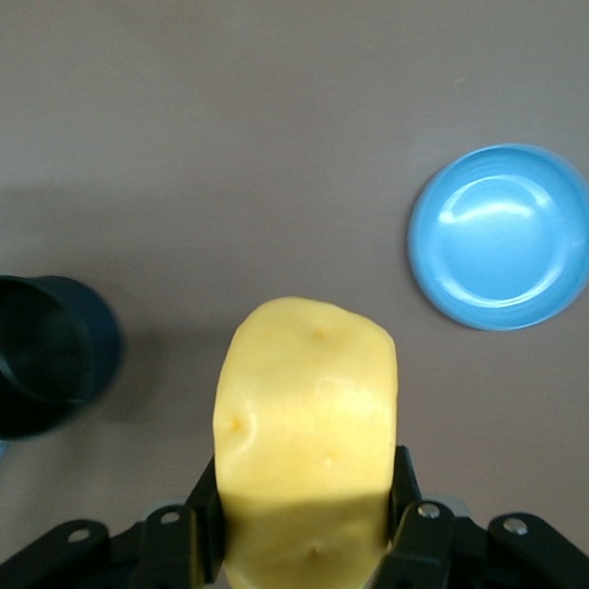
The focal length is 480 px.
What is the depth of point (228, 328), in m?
0.545
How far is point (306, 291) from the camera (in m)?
0.539
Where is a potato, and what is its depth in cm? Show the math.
Position in the image: (306, 404)
Opposite edges: (215, 442), (394, 442)
Apparent size = 394 - 215 = 179 px
Actual size ≈ 5.0 cm
Depth = focal length · actual size / apparent size = 480 · 5.0 / 179 = 13.4 cm
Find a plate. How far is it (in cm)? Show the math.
Position in the image: (504, 232)
Opposite edges: (505, 145), (505, 329)
Apparent size = 329 - 145 = 184 px
Actual size ≈ 19.7 cm
Depth = focal length · actual size / apparent size = 480 · 19.7 / 184 = 51.4 cm
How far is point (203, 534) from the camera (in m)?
0.119
